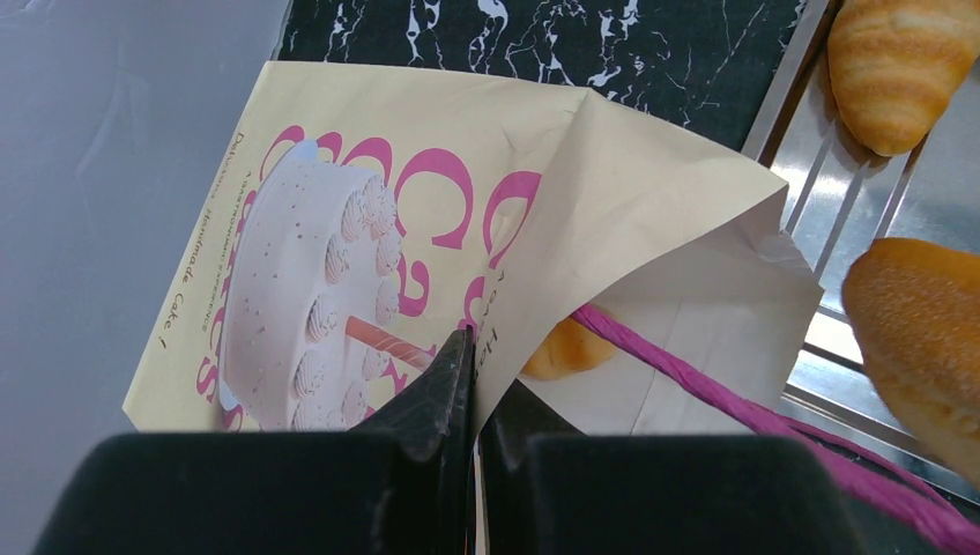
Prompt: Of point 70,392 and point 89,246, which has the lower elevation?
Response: point 70,392

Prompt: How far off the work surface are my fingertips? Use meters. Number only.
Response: 0.161

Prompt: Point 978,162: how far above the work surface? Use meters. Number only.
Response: 0.000

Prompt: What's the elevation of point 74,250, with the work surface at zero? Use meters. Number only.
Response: 0.065

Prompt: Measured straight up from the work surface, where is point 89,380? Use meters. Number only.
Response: 0.023

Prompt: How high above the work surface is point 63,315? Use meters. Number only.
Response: 0.057

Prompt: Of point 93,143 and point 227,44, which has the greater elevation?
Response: point 93,143

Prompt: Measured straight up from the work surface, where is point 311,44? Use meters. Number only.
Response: 0.000

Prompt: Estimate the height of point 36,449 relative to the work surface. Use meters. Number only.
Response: 0.041

